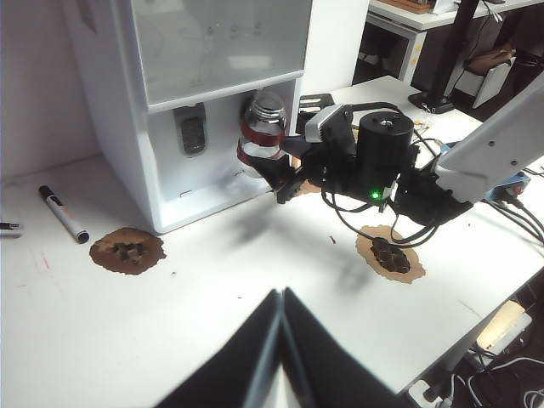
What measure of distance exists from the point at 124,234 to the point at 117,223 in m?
0.029

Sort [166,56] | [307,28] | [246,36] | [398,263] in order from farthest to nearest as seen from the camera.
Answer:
[398,263]
[307,28]
[246,36]
[166,56]

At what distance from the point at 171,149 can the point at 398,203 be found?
0.322 meters

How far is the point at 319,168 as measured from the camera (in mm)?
497

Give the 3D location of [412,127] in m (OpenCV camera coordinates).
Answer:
(0.147, -0.087, 0.428)

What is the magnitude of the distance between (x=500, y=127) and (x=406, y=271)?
0.849ft

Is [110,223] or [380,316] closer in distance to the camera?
[380,316]

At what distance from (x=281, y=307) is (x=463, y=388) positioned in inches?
39.47

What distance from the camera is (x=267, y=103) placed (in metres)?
0.540

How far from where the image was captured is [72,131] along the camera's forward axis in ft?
2.265

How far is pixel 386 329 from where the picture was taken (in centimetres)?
49.9

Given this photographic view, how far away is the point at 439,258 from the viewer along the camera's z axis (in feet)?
1.934

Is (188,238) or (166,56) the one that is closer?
(166,56)

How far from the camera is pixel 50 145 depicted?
683 millimetres

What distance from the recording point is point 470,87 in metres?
2.218

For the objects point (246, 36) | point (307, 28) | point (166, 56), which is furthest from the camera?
point (307, 28)

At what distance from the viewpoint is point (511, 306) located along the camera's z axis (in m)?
1.052

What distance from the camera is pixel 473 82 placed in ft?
7.188

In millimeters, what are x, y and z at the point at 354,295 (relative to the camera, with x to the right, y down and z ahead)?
(103, 124, 533)

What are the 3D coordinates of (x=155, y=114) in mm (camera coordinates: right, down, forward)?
(-161, -118, 499)

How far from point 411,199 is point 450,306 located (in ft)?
0.569

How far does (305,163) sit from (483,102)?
2.199 m

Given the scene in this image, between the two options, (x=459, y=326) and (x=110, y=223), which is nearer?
(x=459, y=326)
